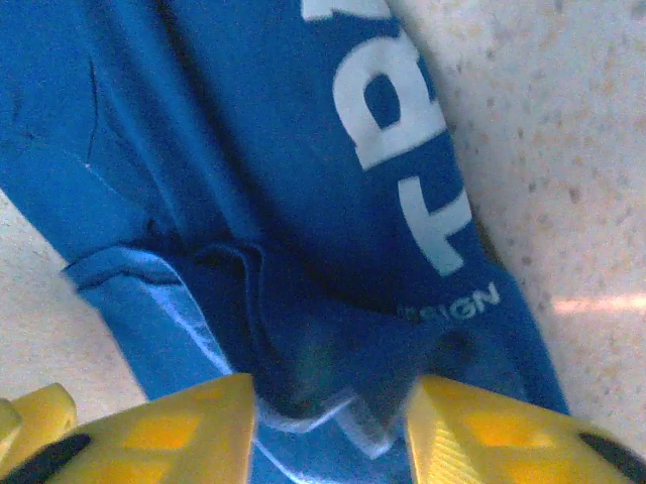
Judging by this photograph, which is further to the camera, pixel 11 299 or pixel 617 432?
pixel 11 299

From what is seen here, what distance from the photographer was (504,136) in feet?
0.329

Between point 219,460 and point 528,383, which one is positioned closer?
point 219,460

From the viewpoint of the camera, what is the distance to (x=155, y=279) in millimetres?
165

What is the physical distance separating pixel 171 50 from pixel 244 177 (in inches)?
1.68

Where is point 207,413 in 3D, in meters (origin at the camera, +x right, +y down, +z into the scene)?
(-0.021, 0.030, 0.070)

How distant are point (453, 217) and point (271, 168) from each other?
5.5 centimetres

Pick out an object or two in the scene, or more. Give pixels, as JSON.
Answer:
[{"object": "folded hem", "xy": [323, 404]}]

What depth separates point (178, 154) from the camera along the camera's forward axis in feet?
0.437

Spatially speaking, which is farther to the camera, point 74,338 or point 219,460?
point 74,338

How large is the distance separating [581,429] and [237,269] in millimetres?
101

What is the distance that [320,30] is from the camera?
9.7cm

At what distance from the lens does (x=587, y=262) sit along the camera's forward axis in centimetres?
10.7

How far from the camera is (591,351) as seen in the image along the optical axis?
11.9 centimetres

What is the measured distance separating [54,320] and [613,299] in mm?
337

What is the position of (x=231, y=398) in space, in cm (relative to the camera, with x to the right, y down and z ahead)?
(-1.8, 2.9, 7.6)

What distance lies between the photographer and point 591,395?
0.417 ft

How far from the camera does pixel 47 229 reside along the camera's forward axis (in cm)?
20.8
